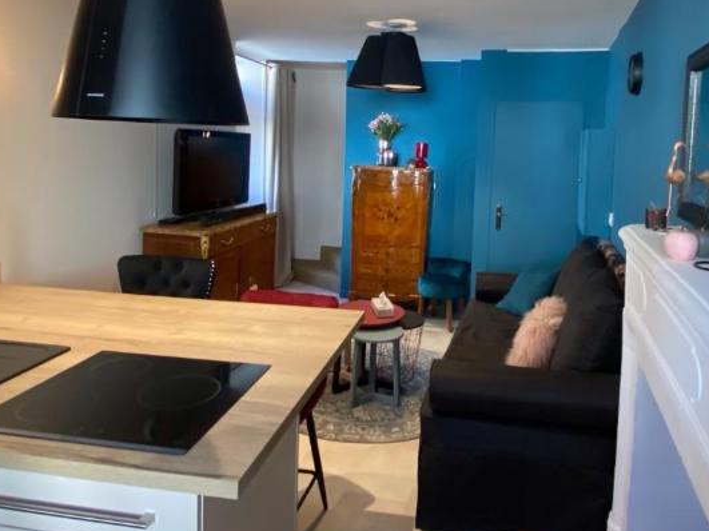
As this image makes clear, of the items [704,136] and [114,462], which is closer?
[114,462]

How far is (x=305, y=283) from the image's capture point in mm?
6224

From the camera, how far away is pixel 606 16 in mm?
3110

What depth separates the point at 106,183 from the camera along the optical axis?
134 inches

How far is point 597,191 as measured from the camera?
390 centimetres

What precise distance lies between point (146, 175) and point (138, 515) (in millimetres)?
2986

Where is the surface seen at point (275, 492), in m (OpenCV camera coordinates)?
(-0.20, 0.61, 1.63)

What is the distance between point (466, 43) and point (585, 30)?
1.01 m

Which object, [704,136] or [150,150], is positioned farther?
[150,150]

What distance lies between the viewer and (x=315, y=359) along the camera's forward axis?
5.41 ft

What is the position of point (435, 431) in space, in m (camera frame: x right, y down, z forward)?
(0.34, 0.61, 2.14)

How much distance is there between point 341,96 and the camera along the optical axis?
6067 millimetres

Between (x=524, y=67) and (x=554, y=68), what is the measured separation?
27 centimetres

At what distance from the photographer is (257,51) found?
4890 millimetres

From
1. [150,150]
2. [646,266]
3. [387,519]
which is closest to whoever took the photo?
[646,266]

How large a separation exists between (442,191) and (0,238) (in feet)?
11.5

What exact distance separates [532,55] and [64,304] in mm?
3929

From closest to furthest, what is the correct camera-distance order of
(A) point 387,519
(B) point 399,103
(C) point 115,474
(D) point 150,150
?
(C) point 115,474 < (A) point 387,519 < (D) point 150,150 < (B) point 399,103

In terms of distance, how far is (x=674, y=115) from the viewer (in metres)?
1.94

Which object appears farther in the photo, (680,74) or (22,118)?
(22,118)

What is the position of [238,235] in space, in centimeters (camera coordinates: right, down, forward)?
(-91, -30, 446)

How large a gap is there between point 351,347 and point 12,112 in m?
2.12

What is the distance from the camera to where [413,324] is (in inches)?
121
